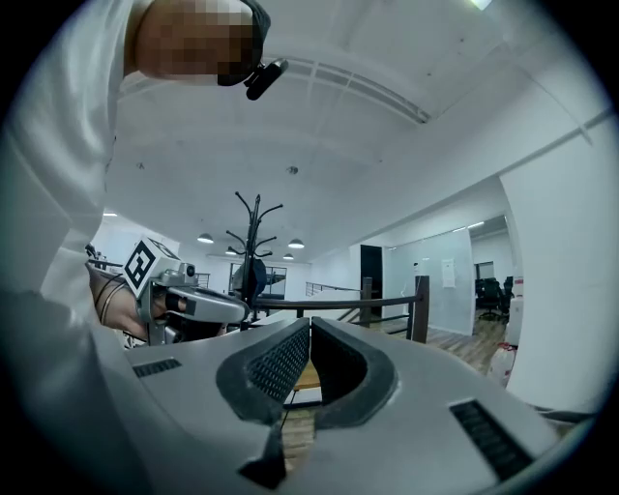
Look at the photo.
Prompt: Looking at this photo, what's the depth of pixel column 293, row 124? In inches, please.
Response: approx. 80.9 in

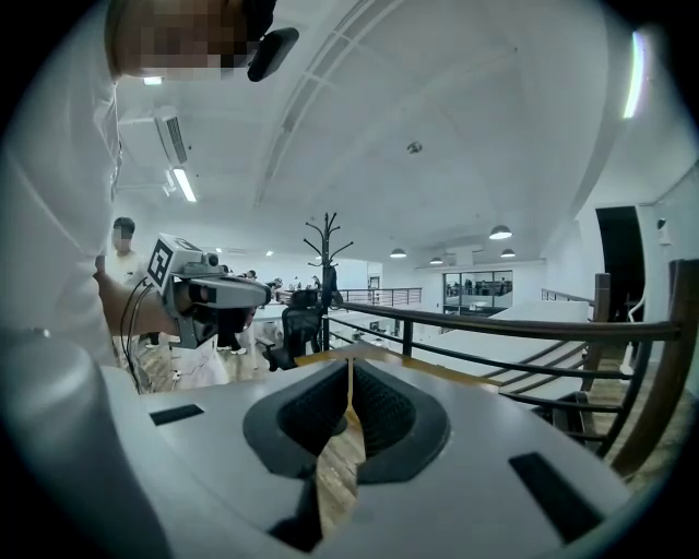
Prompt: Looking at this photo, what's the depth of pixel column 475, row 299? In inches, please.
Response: approx. 225.4 in

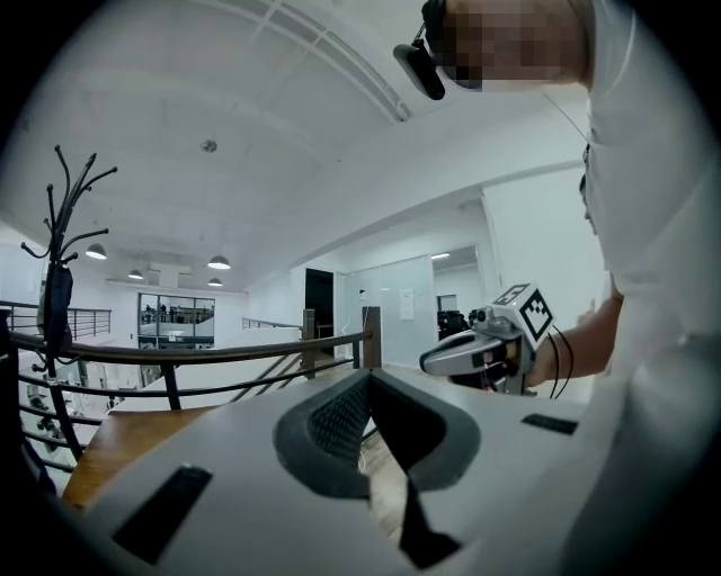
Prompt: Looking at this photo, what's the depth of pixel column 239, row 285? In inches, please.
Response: approx. 217.5 in

